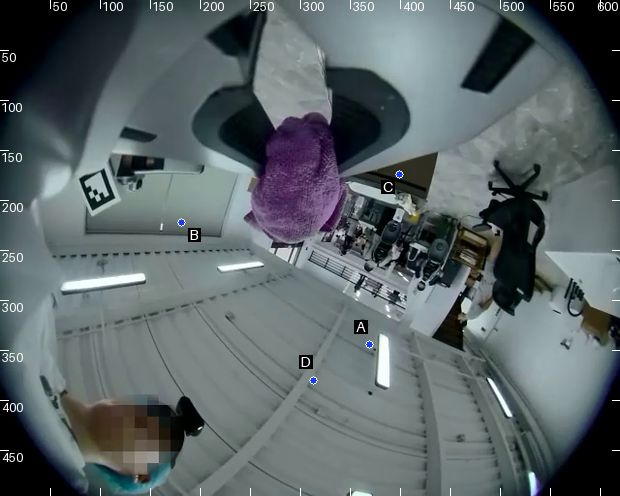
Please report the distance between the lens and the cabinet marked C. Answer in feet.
2.9
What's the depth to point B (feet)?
10.1
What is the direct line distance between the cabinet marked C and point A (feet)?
9.7
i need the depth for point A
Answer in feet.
8.1
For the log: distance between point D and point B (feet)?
14.3
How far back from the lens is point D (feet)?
4.8
